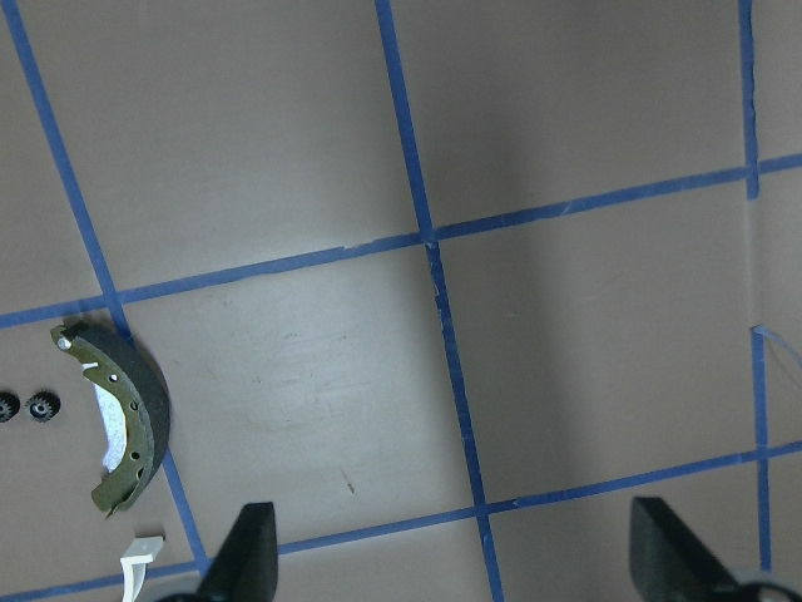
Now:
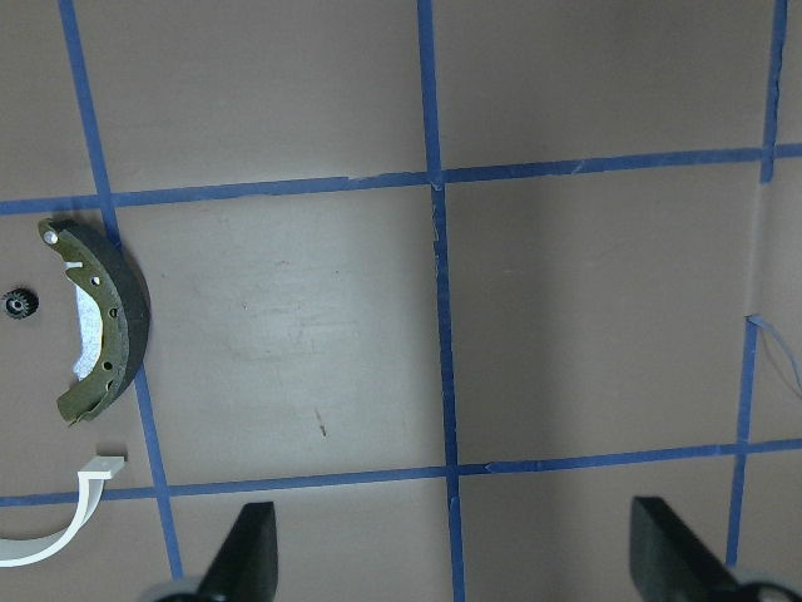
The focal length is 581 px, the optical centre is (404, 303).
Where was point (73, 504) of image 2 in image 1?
[120, 587]
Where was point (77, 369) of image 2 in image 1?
[106, 462]
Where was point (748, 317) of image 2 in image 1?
[753, 329]
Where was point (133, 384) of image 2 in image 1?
[162, 468]
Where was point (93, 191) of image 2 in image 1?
[99, 292]
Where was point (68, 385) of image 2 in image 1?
[100, 478]
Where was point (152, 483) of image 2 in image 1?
[192, 557]
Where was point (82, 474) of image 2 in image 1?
[124, 560]
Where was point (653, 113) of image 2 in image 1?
[634, 146]
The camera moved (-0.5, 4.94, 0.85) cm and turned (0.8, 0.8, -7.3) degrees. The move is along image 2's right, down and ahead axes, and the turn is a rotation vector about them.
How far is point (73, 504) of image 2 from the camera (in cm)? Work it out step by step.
Match in image 1: (120, 587)
Lens distortion: small
With the camera's turn undone = (120, 587) rotated by (-0.8, -0.8, 7.3) degrees = (73, 560)
Shift in y = 560 − 504 = 56 px
Pixels from centre = 560 − 303 = 257 px
Depth = (focal length × move down − pixels from centre × move ahead) / shift = (581 × 4.94 − 257 × 0.85) / 56 = (2870.14 − 218.45) / 56 = 2651.69 / 56 = 47.4 cm
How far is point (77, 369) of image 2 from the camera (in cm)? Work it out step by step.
Match in image 1: (106, 462)
Lens distortion: small
With the camera's turn undone = (106, 462) rotated by (-0.8, -0.8, 7.3) degrees = (76, 432)
Shift in y = 432 − 369 = 63 px
Pixels from centre = 432 − 303 = 129 px
Depth = (focal length × move down − pixels from centre × move ahead) / shift = (581 × 4.94 − 129 × 0.85) / 63 = (2870.14 − 109.65) / 63 = 2760.49 / 63 = 43.8 cm
